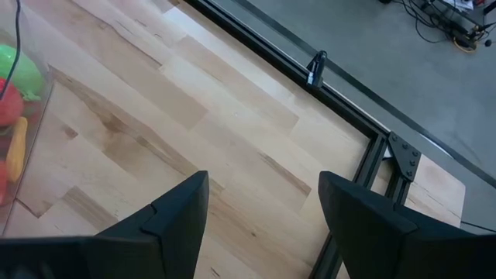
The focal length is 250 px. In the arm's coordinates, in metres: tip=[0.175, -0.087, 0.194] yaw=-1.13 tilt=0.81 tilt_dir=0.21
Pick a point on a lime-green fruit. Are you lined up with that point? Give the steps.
Lime-green fruit: at (28, 80)
Where the gripper would land if lowered straight down: (215, 224)
Error right in the image: about -0.233 m
Error up in the image: about 0.154 m
Image right, in the arm's axes = (cos(yaw), sin(yaw)) = (cos(-1.13), sin(-1.13)) = (0.427, -0.904)
Image up, in the arm's axes = (-sin(yaw), cos(yaw)) = (0.904, 0.427)
Move = error right * image right + error up * image up = -0.233 * (0.427, -0.904) + 0.154 * (0.904, 0.427) = (0.040, 0.276) m
Target = tip + move = (0.175, -0.087) + (0.040, 0.276) = (0.215, 0.189) m
Distance to move = sqrt(0.040^2 + 0.276^2) = 0.279 m
Lined up (within 0.02 m)? 0.279 >= 0.02, so no
